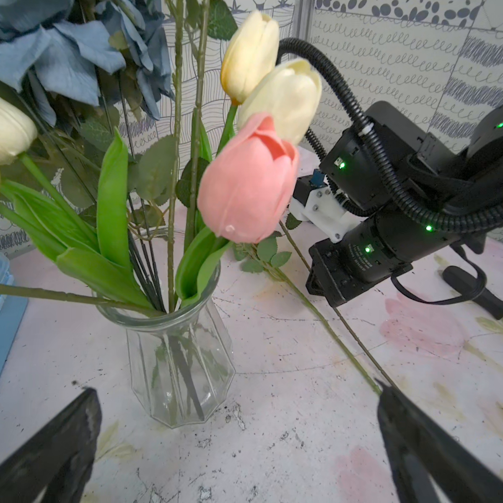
open gripper how much for the bloom @ (249, 179)? Reply in plain English.
=> Width-wise, the bloom @ (249, 179) comes in at 1.5 inches.
What is the depth value of the bloom @ (249, 179)? Reply in plain English.
=> From the lens, the bloom @ (249, 179) is about 3.6 inches away.
